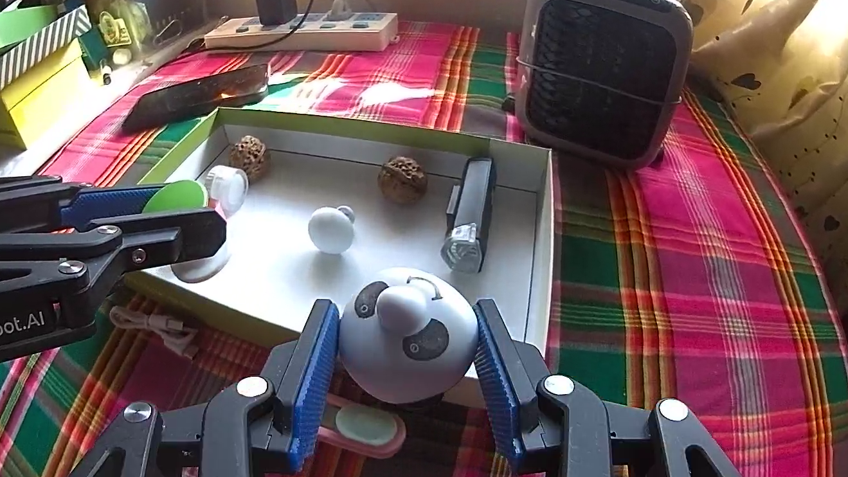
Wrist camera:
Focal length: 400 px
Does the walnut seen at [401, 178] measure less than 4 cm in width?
Yes
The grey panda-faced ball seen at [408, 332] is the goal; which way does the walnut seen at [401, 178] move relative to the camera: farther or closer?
Closer
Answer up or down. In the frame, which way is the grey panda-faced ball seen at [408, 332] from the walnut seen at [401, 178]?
Down
